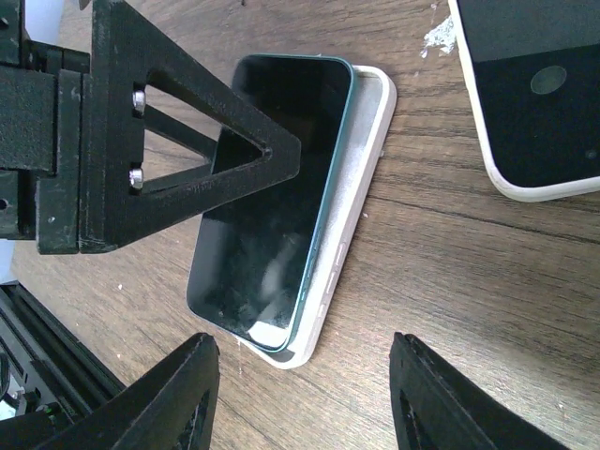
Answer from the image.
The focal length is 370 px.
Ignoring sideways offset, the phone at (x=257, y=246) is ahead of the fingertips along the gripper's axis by 9.7 cm.
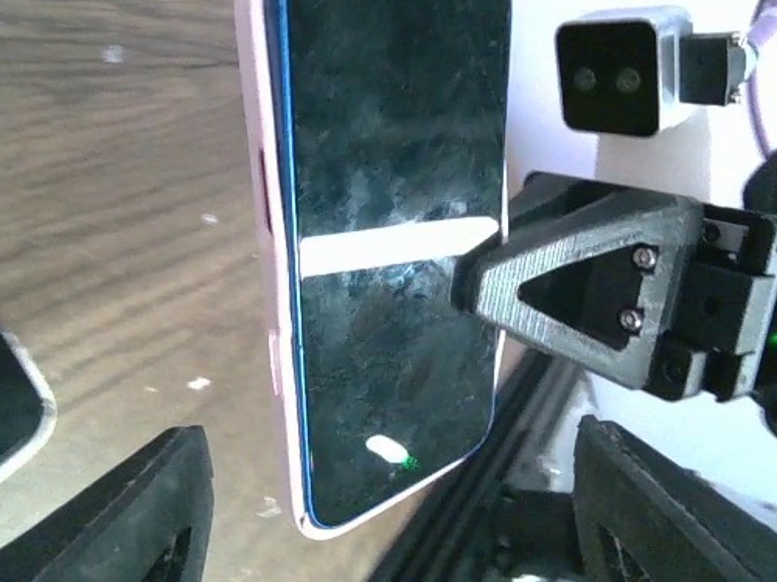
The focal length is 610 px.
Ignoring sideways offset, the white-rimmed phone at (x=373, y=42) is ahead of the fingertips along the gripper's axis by 7.2 cm.
